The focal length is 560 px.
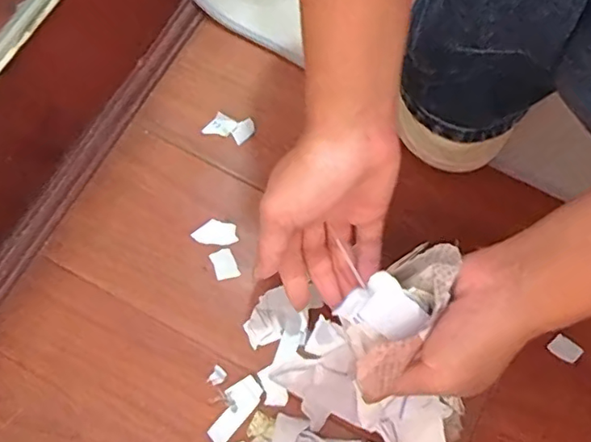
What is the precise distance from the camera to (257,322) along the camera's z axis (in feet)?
1.404

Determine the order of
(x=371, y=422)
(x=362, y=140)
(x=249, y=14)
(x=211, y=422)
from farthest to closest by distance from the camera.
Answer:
1. (x=249, y=14)
2. (x=211, y=422)
3. (x=371, y=422)
4. (x=362, y=140)

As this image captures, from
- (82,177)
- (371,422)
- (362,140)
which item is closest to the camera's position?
(362,140)

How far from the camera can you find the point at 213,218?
0.452 m

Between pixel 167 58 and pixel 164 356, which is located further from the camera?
pixel 167 58

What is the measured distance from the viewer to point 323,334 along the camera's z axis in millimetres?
335

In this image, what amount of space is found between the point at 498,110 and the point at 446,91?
4.5 centimetres

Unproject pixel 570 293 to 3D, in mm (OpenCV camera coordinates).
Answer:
(133, 35, 273)

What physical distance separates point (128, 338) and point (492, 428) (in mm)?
282

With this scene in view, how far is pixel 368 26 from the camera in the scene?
0.898ft

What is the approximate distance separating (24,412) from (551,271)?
1.211 feet

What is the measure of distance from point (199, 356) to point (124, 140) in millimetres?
187

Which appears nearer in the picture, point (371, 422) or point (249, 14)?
point (371, 422)

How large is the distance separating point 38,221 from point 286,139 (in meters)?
0.206

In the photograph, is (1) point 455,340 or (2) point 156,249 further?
(2) point 156,249

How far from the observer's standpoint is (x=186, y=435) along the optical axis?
1.337ft

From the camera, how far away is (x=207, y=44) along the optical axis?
1.620 ft

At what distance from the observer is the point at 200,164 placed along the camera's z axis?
0.465 m

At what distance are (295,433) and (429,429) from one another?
10.5cm

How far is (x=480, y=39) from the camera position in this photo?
319mm

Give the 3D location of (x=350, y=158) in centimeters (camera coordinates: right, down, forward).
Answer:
(3.0, -3.4, 30.3)

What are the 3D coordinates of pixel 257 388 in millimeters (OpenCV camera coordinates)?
(-28, 124, 416)

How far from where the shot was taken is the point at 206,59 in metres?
0.492
